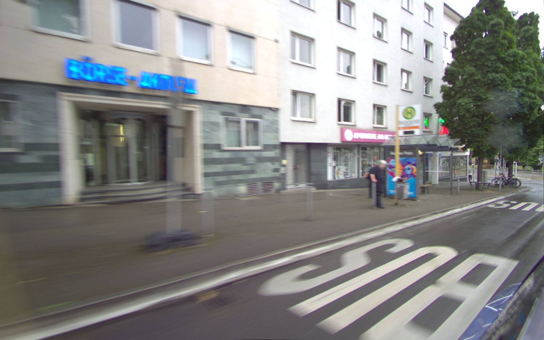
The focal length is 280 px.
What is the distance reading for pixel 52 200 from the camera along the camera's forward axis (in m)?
7.91

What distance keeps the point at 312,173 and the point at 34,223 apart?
11.5 meters

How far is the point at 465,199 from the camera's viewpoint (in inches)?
480

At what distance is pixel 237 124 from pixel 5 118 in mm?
7242

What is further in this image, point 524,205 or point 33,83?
point 524,205

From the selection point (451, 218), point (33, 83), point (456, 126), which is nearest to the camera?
point (33, 83)

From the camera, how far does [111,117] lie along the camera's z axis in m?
10.1

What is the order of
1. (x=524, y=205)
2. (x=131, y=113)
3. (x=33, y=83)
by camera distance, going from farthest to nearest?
1. (x=524, y=205)
2. (x=131, y=113)
3. (x=33, y=83)

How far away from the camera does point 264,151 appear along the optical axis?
12333 millimetres

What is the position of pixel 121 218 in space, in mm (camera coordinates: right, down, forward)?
(-3614, 1214, 6901)

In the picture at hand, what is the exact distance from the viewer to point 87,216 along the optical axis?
7.05 meters

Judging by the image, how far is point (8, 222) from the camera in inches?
240

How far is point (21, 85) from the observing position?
745 centimetres

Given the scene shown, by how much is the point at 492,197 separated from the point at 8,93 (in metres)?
18.8

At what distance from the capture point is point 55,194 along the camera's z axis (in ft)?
26.1

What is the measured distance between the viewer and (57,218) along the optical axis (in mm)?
6600

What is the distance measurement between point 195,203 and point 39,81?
539 cm

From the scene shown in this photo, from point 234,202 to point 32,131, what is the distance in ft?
19.9

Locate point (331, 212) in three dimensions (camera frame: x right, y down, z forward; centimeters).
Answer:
(179, 125, 802)

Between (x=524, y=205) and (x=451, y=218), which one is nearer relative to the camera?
(x=451, y=218)

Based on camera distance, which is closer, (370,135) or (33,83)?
(33,83)

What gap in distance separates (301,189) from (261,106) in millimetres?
4405

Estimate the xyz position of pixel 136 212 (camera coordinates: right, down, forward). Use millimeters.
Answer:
(-3529, 1192, 7543)
